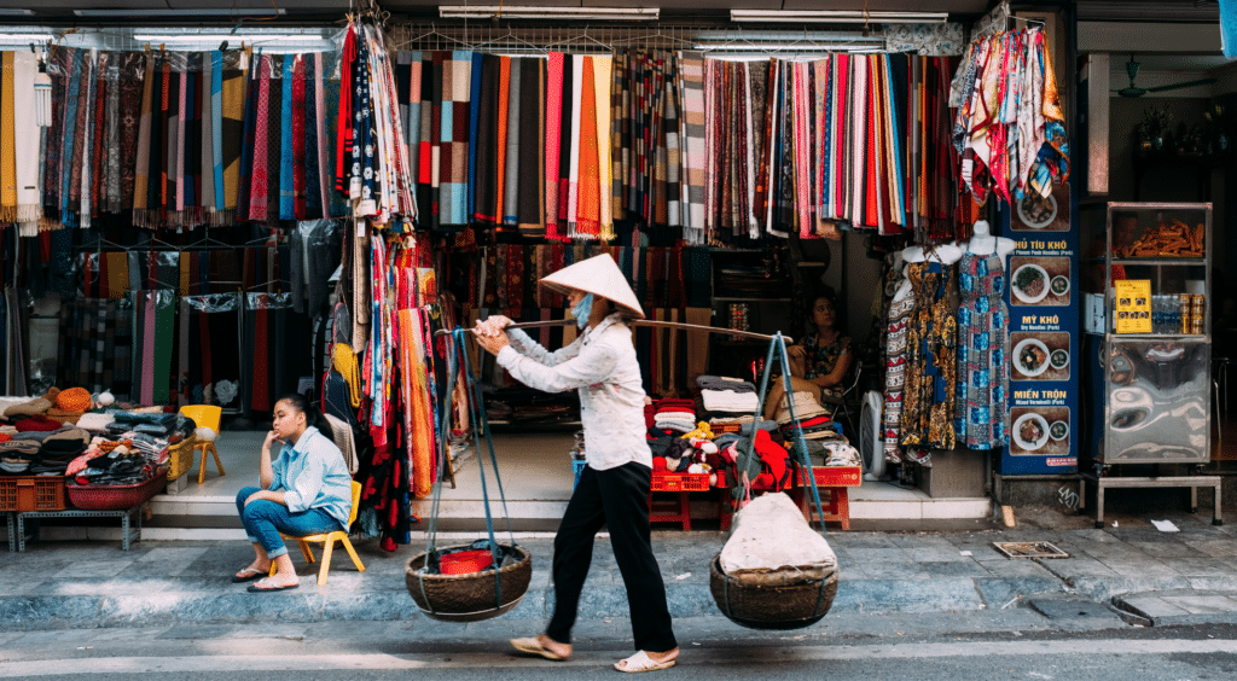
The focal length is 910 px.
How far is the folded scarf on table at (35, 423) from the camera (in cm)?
657.8
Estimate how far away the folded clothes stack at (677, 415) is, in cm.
668.0
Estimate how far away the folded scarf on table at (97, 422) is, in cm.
664.8
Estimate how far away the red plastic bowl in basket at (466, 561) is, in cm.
442.6
